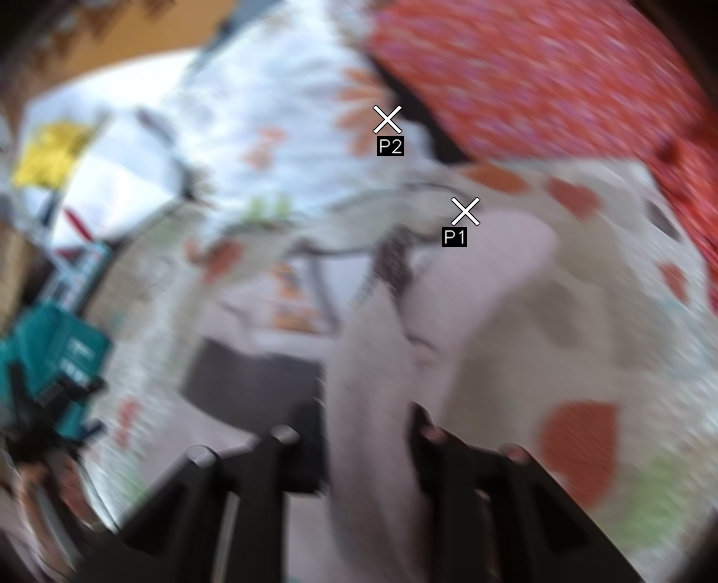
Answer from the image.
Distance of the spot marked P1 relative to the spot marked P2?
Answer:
6.7 in
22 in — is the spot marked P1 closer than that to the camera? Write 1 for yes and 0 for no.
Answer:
1
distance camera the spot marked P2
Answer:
12.3 in
